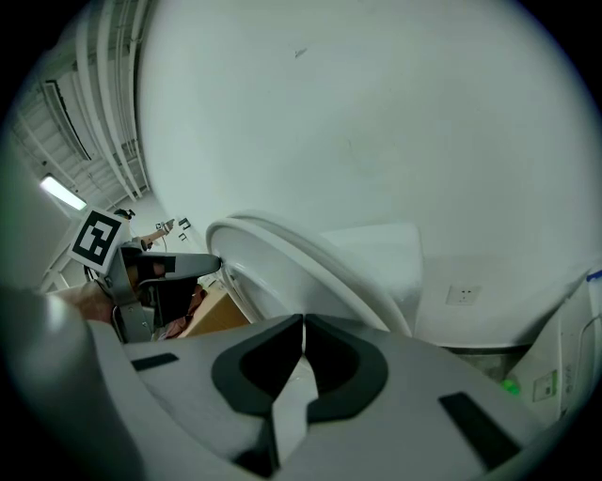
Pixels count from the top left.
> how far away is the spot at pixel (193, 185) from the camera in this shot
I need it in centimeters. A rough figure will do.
about 69 centimeters
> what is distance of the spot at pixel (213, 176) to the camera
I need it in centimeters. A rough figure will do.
about 51 centimeters
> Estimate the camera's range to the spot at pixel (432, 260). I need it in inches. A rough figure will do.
about 10 inches
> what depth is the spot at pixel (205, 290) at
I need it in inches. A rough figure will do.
about 19 inches
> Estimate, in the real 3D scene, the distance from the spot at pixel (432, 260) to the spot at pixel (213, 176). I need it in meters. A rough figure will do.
about 0.78 meters
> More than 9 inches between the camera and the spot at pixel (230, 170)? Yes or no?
yes
